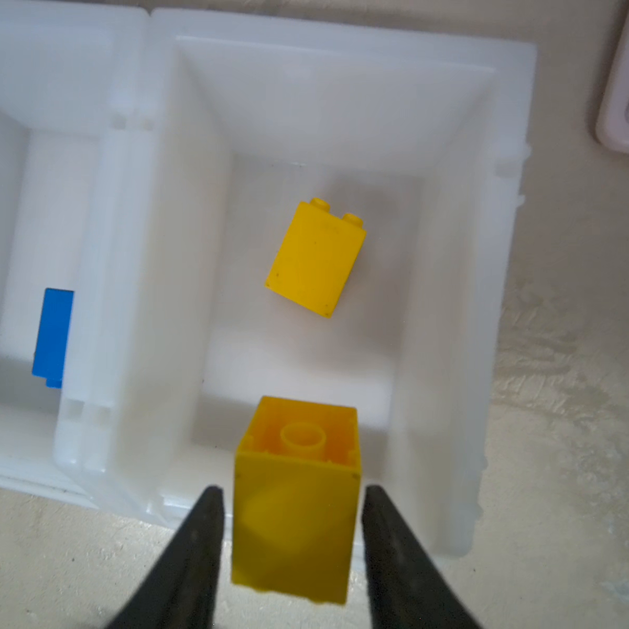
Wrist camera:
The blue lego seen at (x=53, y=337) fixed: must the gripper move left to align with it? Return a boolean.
True
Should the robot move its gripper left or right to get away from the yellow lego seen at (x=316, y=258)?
left
